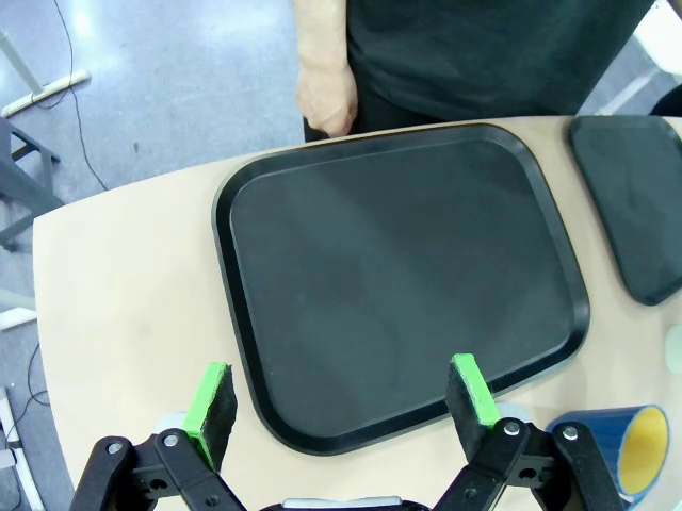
Q: Depth check: is the spot at <278, 77> in front of the spot at <478, 334> from the camera's point of view? Yes or no?
A: no
Q: How far from the camera would you say the dark blue mug at <620, 431> is?
A: 0.224 m
Q: The spot at <156, 335> or the spot at <567, 66>: which one is nearer the camera?
A: the spot at <156, 335>
Q: How far does the camera sit from the spot at <87, 195>?
A: 1.201 m
Q: Now find how far the spot at <156, 335> is from the dark blue mug at <620, 431>.
A: 0.391 m
Q: For this image, is the spot at <303, 476> less than 0.7 m away from the camera? Yes or no?
A: yes
